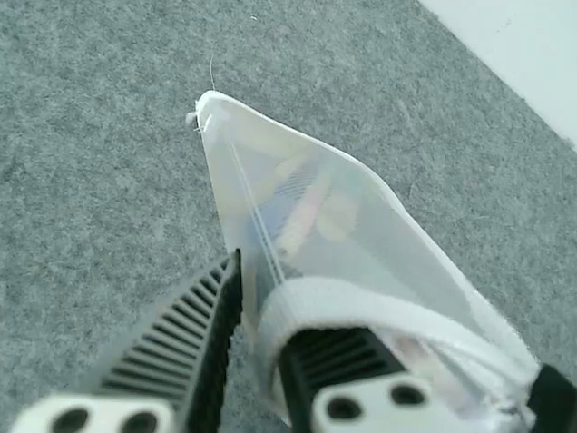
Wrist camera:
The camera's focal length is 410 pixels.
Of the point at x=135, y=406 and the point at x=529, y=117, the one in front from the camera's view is the point at x=135, y=406.
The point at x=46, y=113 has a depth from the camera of 24.8 centimetres.
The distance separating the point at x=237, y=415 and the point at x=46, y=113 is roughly 21.3 centimetres.
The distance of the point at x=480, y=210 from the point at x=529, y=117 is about 13.1 centimetres.
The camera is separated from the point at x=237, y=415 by 24.1 centimetres.
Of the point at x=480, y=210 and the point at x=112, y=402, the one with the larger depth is the point at x=480, y=210.
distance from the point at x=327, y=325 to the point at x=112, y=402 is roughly 4.8 centimetres
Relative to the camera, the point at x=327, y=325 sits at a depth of 9.7 centimetres.
